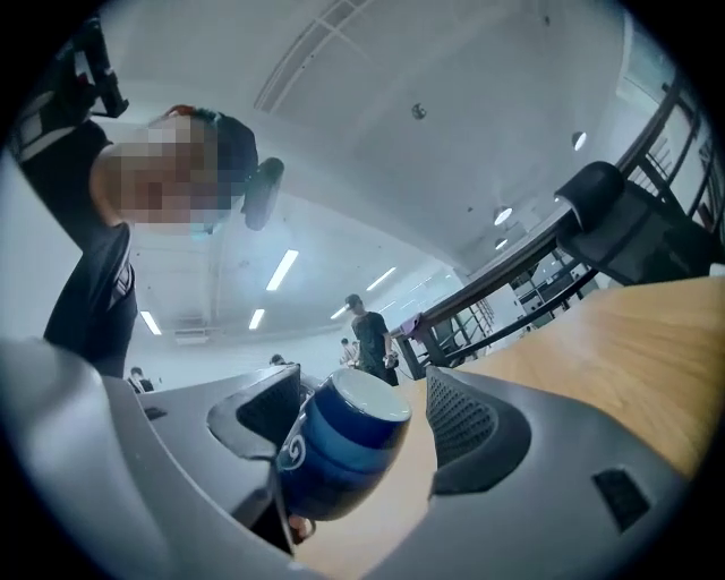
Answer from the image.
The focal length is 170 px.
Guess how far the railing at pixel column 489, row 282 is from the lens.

Somewhere near 0.61 metres.

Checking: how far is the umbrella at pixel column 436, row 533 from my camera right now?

No umbrella in view, so I can't say.

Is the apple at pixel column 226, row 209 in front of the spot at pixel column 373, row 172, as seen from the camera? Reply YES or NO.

I can't spot any apple.

